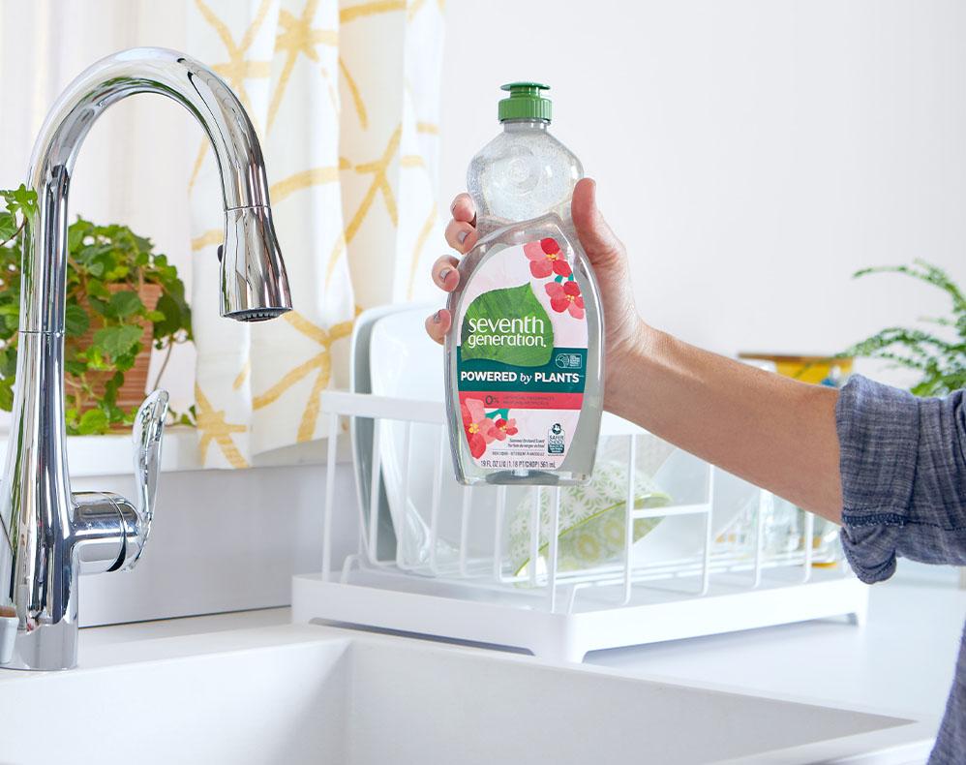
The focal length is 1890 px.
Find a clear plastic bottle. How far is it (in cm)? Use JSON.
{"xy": [525, 315], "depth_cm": 118.0}
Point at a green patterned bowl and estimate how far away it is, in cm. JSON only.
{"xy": [585, 521], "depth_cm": 150.4}
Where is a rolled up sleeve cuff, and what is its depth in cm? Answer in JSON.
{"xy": [876, 473], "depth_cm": 112.9}
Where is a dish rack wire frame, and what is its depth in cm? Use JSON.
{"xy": [552, 592], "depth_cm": 142.3}
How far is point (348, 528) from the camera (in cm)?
169.5
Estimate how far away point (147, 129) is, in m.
1.763
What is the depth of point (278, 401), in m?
1.594
